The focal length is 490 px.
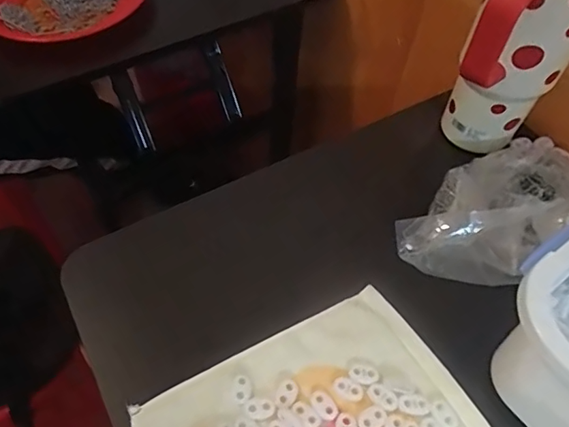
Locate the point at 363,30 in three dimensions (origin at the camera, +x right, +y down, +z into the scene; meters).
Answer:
(0.116, -0.274, 0.753)

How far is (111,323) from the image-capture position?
0.513 metres

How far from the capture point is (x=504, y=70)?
0.445 meters

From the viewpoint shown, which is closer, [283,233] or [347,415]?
[347,415]

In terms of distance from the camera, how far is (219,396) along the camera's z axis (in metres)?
0.366

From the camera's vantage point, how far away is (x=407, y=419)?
1.200 feet

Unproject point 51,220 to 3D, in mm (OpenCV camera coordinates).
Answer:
(-529, 17, 1071)

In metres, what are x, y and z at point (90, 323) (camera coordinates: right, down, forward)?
(-0.205, 0.116, 0.501)

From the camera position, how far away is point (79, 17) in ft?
2.241

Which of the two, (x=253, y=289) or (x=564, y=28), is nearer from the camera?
(x=564, y=28)

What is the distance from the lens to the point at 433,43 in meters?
0.683

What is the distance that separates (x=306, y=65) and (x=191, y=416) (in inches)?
26.58

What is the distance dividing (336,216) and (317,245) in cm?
3.9

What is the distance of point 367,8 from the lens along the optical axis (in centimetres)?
71.7

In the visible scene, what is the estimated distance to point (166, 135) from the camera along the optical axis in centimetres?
98.6

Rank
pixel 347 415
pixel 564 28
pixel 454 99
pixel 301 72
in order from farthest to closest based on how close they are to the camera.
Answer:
pixel 301 72, pixel 454 99, pixel 564 28, pixel 347 415

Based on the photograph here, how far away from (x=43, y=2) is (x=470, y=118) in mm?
613

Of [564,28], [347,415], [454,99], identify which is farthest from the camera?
[454,99]

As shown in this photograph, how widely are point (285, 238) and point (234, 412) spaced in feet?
0.733

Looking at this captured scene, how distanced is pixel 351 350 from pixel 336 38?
0.607 m

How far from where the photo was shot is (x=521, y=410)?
0.365 metres

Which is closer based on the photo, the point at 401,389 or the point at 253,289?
the point at 401,389

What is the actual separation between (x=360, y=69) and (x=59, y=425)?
0.738m
